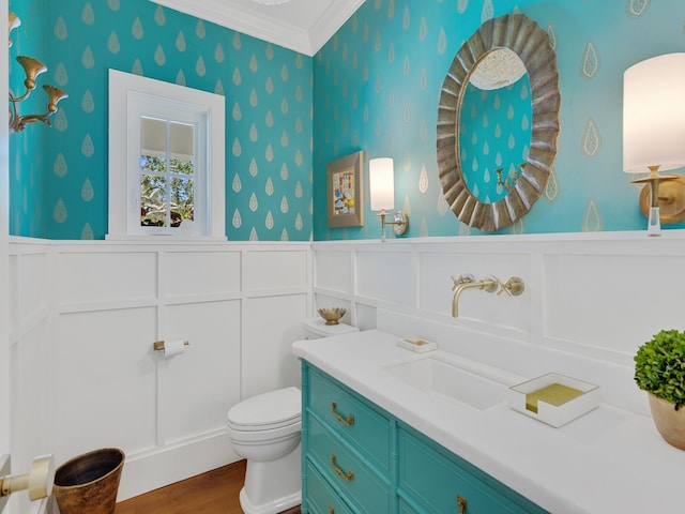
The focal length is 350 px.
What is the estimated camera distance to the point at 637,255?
3.18 feet

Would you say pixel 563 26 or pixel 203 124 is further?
pixel 203 124

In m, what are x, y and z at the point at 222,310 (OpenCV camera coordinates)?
(-0.77, 0.34, 2.25)

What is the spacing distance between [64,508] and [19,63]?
1.81 m

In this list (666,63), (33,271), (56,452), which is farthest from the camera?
(56,452)

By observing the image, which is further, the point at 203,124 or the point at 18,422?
the point at 203,124

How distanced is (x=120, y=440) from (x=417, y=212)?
2012 mm

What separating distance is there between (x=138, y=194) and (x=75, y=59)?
73cm

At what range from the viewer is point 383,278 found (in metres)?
1.90

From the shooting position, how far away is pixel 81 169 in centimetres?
187

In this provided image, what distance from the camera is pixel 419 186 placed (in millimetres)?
1723

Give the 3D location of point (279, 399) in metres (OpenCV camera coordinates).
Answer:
(-0.35, 0.81, 2.00)

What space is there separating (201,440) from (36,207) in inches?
60.7

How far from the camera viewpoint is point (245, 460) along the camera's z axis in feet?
7.47

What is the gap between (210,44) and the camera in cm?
223

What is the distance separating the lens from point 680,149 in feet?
2.66

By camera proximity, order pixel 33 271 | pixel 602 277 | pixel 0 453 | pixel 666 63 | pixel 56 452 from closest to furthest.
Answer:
pixel 0 453
pixel 666 63
pixel 602 277
pixel 33 271
pixel 56 452

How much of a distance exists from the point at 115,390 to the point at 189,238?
0.92 metres

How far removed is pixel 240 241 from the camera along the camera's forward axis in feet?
7.55

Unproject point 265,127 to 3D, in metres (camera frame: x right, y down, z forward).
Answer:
(-0.53, -0.89, 2.44)

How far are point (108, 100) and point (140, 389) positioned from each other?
1604 mm

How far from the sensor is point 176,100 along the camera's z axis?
212 cm
